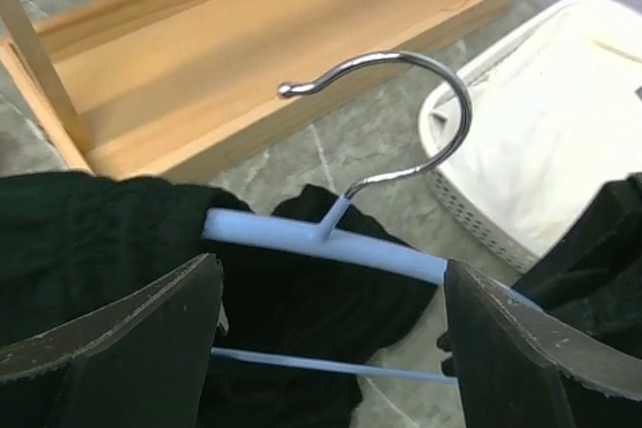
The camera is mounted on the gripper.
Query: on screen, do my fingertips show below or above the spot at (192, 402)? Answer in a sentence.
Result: In the picture, the fingertips are above the spot at (192, 402).
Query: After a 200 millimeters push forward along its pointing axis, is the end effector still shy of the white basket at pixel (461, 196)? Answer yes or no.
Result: Yes.
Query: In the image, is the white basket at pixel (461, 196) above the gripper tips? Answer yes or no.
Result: Yes.
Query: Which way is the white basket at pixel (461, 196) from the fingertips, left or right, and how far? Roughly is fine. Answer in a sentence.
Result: The TCP must translate sideways to align with the white basket at pixel (461, 196), by 10 centimeters to the right.
